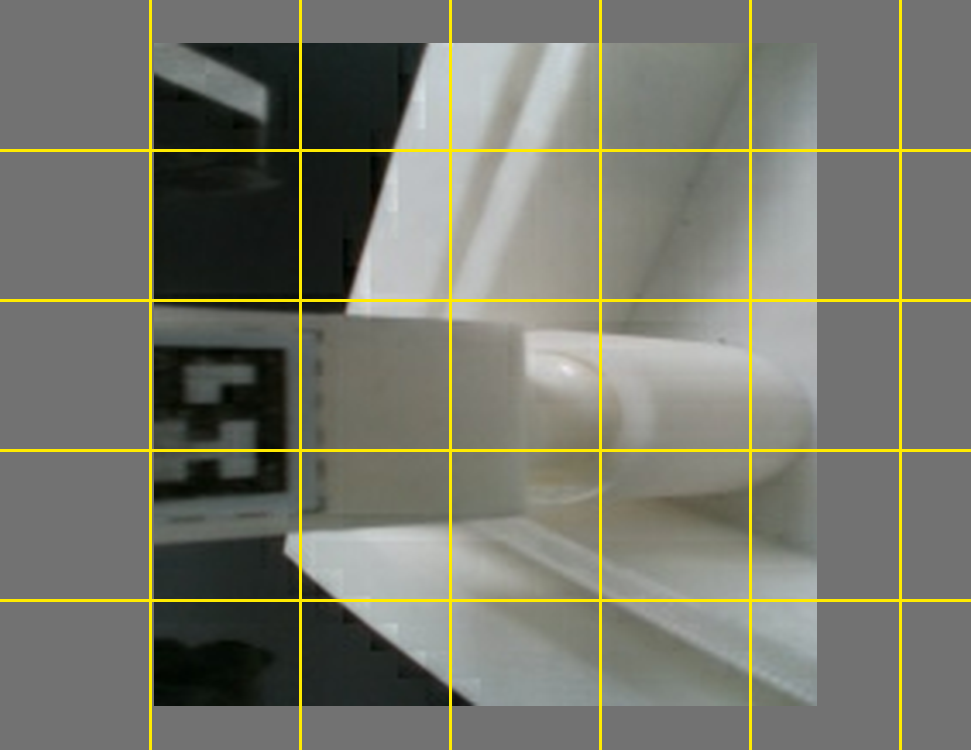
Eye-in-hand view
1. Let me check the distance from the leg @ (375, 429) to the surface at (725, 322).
~5.9 centimeters
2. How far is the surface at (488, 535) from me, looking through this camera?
~11.2 centimeters
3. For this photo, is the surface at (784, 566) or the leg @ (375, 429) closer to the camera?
the leg @ (375, 429)
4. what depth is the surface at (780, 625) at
~8.5 centimeters
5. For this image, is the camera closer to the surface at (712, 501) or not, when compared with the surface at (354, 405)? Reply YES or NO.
NO
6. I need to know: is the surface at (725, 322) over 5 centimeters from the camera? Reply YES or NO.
YES
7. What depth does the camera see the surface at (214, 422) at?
~7.3 centimeters
